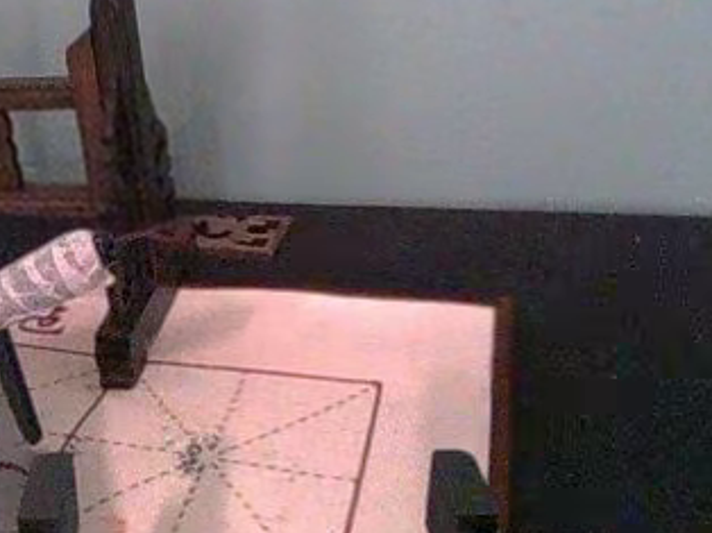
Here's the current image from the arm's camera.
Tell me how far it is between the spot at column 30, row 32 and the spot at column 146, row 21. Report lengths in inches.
They're about 2.7 in apart.
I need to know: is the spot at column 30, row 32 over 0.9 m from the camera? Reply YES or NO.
NO
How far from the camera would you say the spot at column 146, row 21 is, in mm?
Around 430 mm.
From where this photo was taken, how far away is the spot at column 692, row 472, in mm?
The spot at column 692, row 472 sits about 301 mm away.
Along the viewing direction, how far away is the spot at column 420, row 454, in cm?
Somewhere near 30.3 cm.
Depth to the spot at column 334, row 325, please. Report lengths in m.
I'd say 0.365 m.
